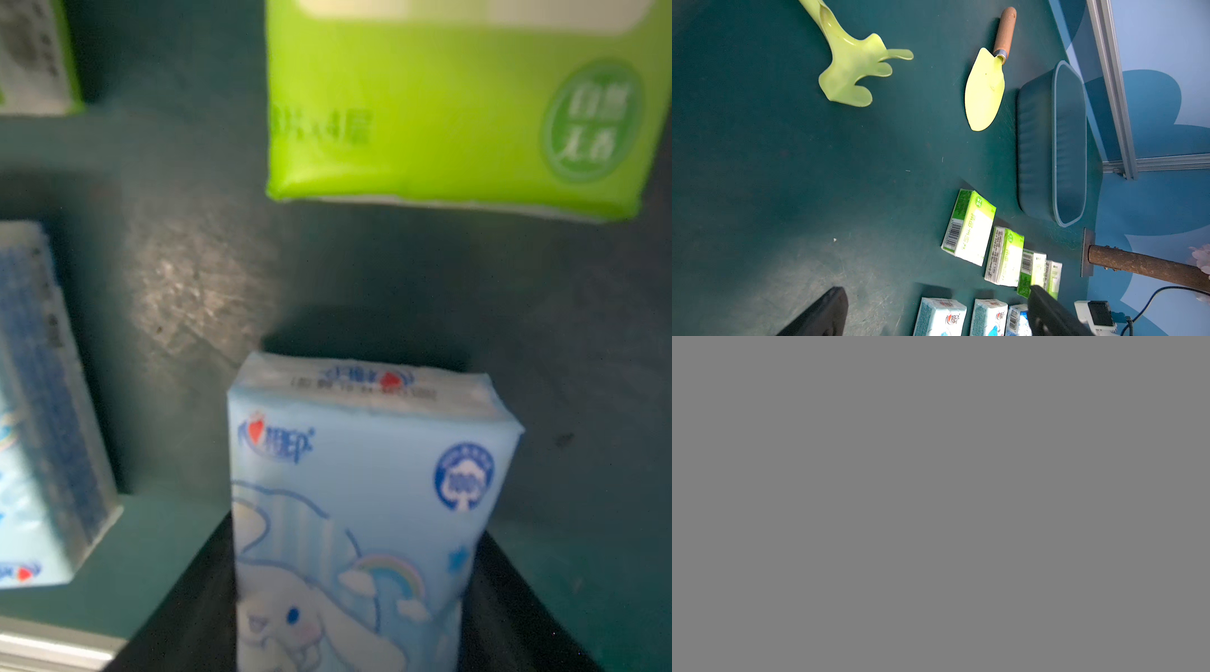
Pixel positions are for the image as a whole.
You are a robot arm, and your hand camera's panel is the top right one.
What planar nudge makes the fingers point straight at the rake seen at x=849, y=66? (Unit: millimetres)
Left 69 mm, up 95 mm
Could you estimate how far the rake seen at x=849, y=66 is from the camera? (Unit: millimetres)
Approx. 149 mm
